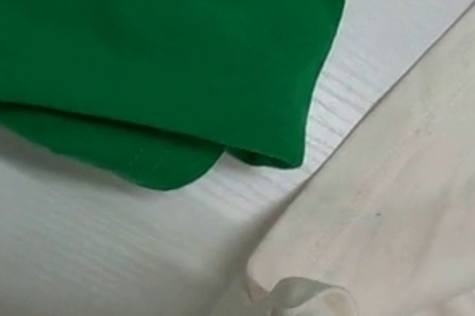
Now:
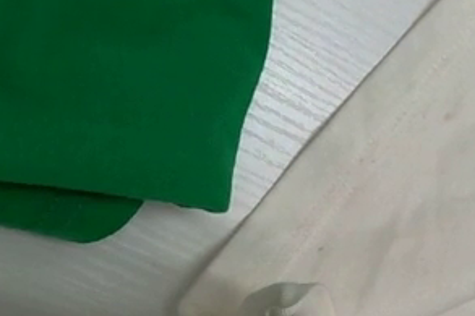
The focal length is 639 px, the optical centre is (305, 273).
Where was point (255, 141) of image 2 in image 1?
[320, 108]
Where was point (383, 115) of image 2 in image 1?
[440, 90]
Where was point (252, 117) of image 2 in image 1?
[320, 83]
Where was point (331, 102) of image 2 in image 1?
[392, 75]
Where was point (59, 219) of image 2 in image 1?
[148, 162]
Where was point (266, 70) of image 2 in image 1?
[334, 40]
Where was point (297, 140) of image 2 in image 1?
[359, 109]
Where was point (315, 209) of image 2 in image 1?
[372, 177]
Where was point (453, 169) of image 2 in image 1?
out of view
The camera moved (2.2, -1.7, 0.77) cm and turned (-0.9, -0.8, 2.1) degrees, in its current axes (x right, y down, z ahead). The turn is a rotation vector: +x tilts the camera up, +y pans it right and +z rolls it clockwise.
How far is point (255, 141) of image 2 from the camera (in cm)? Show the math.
Match in image 1: (320, 108)
Lens distortion: small
Without the rotation = (320, 108) rotated by (0.9, 0.8, -2.1) degrees = (323, 97)
Disparity in x = 323 − 255 = 68 px
Pixels from centre = 323 − 305 = 18 px
Depth = (focal length × move right − pixels from centre × move ahead) ÷ disparity = (639 × 2.2 − 18 × 0.77) ÷ 68 = (1405.8 − 13.86) ÷ 68 = 1391.94 ÷ 68 = 20.5 cm
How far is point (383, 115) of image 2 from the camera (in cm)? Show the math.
Match in image 1: (440, 90)
Lens distortion: small
Without the rotation = (440, 90) rotated by (0.9, 0.8, -2.1) degrees = (443, 73)
Disparity in x = 443 − 383 = 60 px
Pixels from centre = 443 − 305 = 138 px
Depth = (focal length × move right − pixels from centre × move ahead) ÷ disparity = (639 × 2.2 − 138 × 0.77) ÷ 60 = (1405.8 − 106.26) ÷ 60 = 1299.54 ÷ 60 = 21.7 cm
